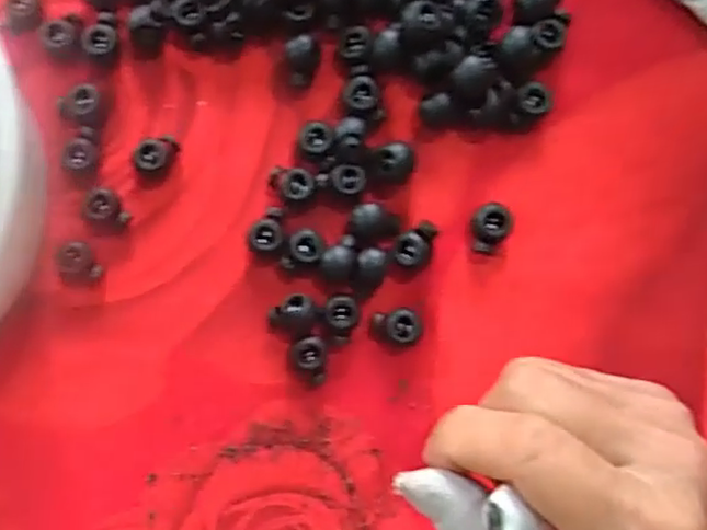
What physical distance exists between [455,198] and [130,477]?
0.167 m

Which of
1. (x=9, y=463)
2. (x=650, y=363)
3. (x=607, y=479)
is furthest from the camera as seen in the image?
(x=650, y=363)

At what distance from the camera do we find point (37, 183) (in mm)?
256

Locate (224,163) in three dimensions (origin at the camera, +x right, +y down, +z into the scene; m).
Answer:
(-0.053, -0.039, 0.279)

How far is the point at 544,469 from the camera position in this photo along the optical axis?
19.1 centimetres

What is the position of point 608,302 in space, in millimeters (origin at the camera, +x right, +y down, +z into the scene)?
(96, 16, 287)

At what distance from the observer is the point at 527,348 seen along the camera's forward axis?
27.9 cm

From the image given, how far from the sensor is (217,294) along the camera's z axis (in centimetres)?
27.5

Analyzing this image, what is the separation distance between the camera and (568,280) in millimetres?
284

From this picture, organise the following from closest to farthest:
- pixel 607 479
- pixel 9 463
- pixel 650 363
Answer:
pixel 607 479 → pixel 9 463 → pixel 650 363

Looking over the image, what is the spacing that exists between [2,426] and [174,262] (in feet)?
0.305

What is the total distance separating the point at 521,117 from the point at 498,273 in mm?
59

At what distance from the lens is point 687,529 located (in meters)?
0.186

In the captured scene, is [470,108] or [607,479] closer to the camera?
[607,479]

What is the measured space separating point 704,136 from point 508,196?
0.078m

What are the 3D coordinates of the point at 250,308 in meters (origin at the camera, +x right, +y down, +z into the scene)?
(-0.042, 0.018, 0.276)

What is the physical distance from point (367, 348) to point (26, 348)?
5.26 inches

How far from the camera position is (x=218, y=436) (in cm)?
27.0

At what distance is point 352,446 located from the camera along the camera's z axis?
10.82 inches

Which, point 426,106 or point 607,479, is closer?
point 607,479

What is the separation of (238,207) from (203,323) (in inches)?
1.89

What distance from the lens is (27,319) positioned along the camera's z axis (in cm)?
26.2
